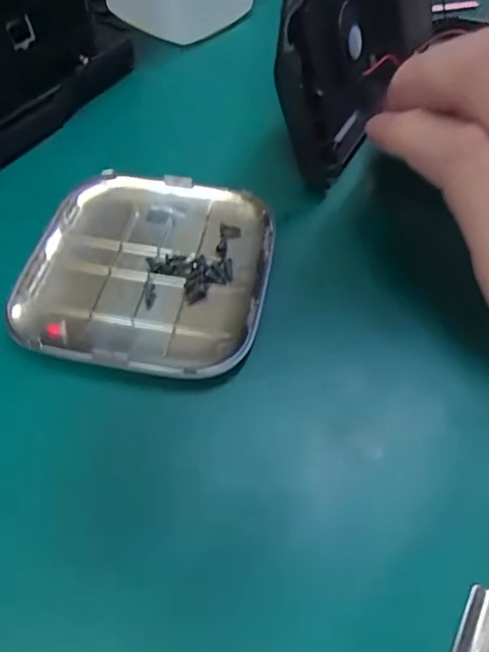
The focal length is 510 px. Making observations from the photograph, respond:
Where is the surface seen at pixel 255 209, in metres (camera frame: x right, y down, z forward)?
(0.004, -0.038, 0.167)

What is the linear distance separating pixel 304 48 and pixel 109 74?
0.288 ft

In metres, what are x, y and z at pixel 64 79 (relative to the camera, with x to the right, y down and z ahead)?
(-0.068, -0.093, 0.191)

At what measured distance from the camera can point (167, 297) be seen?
0.148m

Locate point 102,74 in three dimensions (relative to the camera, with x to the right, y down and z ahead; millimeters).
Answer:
(-58, -102, 206)

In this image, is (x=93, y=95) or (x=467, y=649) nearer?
(x=467, y=649)

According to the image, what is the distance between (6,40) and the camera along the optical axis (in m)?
0.166

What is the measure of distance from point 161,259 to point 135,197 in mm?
27

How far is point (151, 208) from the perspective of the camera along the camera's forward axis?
166 mm

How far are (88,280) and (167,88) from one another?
0.122 meters

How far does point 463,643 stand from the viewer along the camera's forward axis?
101mm

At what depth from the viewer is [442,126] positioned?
13.4 cm

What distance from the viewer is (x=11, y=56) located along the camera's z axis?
0.170 meters

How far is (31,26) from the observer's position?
17.1cm

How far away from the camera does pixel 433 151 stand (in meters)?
0.135

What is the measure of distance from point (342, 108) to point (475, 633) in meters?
0.176

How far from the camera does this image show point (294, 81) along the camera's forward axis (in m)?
0.162

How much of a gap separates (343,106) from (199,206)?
0.251 feet
